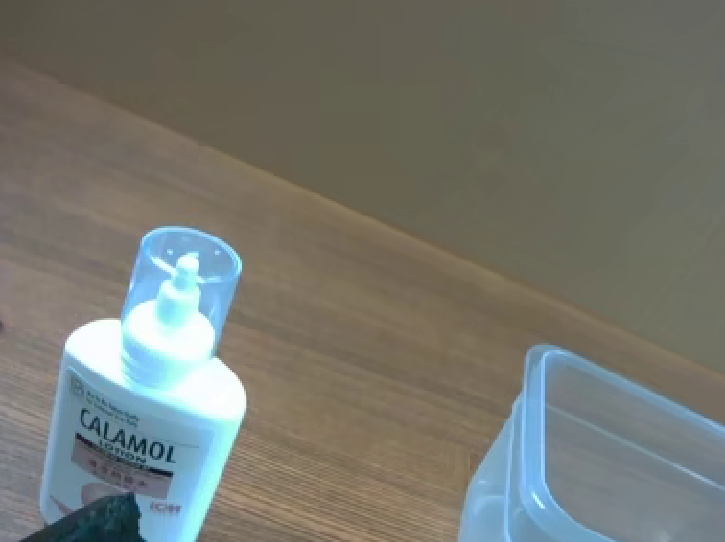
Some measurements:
Is it false that the container at <616, 485> sits right of the photo's centre? Format: JSON

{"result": "no"}

If this photo were mirrored left to right, would the part of the container at <616, 485> end up on the left half? Format: JSON

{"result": "yes"}

